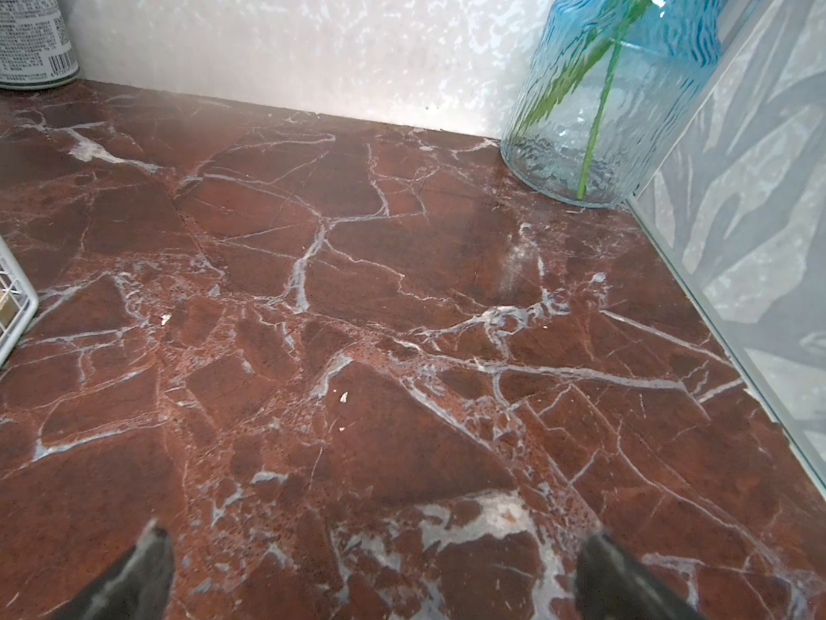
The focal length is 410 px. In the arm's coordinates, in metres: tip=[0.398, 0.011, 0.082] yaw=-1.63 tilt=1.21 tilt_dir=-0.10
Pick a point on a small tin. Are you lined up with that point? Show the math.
Small tin: at (2, 5)
Going straight down, the gripper lands at: (350, 610)
Offset right in the picture: about -0.271 m
Offset up in the picture: about 0.321 m
Picture right, in the arm's axes = (cos(yaw), sin(yaw)) = (cos(-1.63), sin(-1.63)) = (-0.059, -0.998)
Picture up, in the arm's axes = (-sin(yaw), cos(yaw)) = (0.998, -0.059)
Move = offset right * picture right + offset up * picture up = -0.271 * (-0.059, -0.998) + 0.321 * (0.998, -0.059) = (0.336, 0.252) m
New position = tip + move = (0.398, 0.011) + (0.336, 0.252) = (0.734, 0.263) m
Distance to move = sqrt(0.336^2 + 0.252^2) = 0.420 m
Lined up (within 0.02 m)? 0.420 >= 0.02, so no
